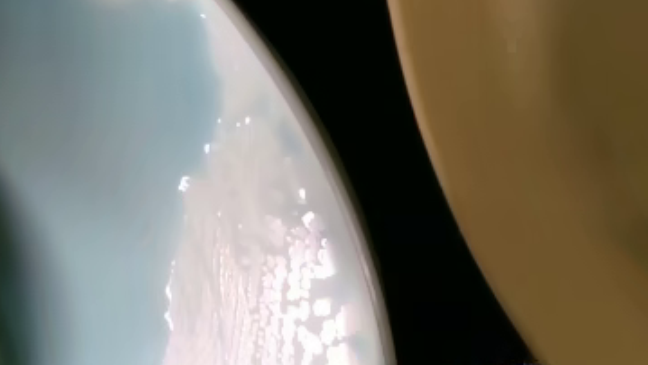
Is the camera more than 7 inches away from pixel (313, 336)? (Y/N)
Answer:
N
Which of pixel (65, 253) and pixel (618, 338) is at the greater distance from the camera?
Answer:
pixel (65, 253)
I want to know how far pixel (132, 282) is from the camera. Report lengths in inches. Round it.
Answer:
5 inches
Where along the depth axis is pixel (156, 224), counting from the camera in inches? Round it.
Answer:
5 inches
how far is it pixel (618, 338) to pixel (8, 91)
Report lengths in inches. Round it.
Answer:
5 inches
